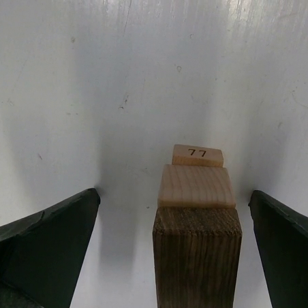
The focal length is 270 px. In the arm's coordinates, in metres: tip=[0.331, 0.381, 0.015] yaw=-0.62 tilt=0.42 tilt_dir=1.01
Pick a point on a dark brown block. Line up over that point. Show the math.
Dark brown block: pixel (197, 266)
Going straight down, the gripper lands at: (173, 195)
Error right in the image ≈ 0.013 m
Error up in the image ≈ 0.008 m, after correcting for the viewing angle (in raw pixels, the point is below the landing spot)
Image right, in the arm's axes = (cos(yaw), sin(yaw)) = (cos(-0.62), sin(-0.62)) = (0.814, -0.581)
Image up, in the arm's axes = (-sin(yaw), cos(yaw)) = (0.581, 0.814)
Move = error right · image right + error up · image up = 0.013 · (0.814, -0.581) + 0.008 · (0.581, 0.814) = (0.015, -0.001) m
New position = tip + move = (0.331, 0.381) + (0.015, -0.001) = (0.346, 0.380) m
Length of the move = √(0.015² + (-0.001)²) = 0.015 m
Already lined up (within 0.02 m)? 0.015 < 0.02, so yes
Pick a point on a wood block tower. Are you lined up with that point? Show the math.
Wood block tower: pixel (197, 205)
Going straight down, the gripper lands at: (173, 195)
Error right in the image ≈ 0.013 m
Error up in the image ≈ 0.024 m, after correcting for the viewing angle (in raw pixels, the point is below the landing spot)
Image right, in the arm's axes = (cos(yaw), sin(yaw)) = (cos(-0.62), sin(-0.62)) = (0.814, -0.581)
Image up, in the arm's axes = (-sin(yaw), cos(yaw)) = (0.581, 0.814)
Move = error right · image right + error up · image up = 0.013 · (0.814, -0.581) + 0.024 · (0.581, 0.814) = (0.025, 0.012) m
New position = tip + move = (0.331, 0.381) + (0.025, 0.012) = (0.356, 0.393) m
Length of the move = √(0.025² + 0.012²) = 0.028 m
Lined up (within 0.02 m)? 0.028 ≥ 0.02, so no
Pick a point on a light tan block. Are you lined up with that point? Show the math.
Light tan block: pixel (196, 187)
Going straight down, the gripper lands at: (173, 195)
Error right in the image ≈ 0.012 m
Error up in the image ≈ 0.026 m
Image right, in the arm's axes = (cos(yaw), sin(yaw)) = (cos(-0.62), sin(-0.62)) = (0.814, -0.581)
Image up, in the arm's axes = (-sin(yaw), cos(yaw)) = (0.581, 0.814)
Move = error right · image right + error up · image up = 0.012 · (0.814, -0.581) + 0.026 · (0.581, 0.814) = (0.025, 0.014) m
New position = tip + move = (0.331, 0.381) + (0.025, 0.014) = (0.356, 0.395) m
Length of the move = √(0.025² + 0.014²) = 0.029 m
Lined up (within 0.02 m)? 0.029 ≥ 0.02, so no
